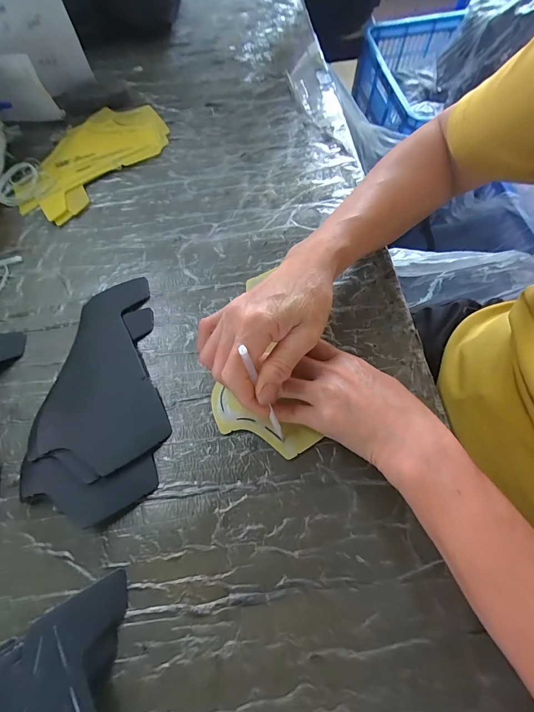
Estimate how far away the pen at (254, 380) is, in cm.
25.4
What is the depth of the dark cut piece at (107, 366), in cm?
31.0
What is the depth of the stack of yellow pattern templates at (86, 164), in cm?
43.7
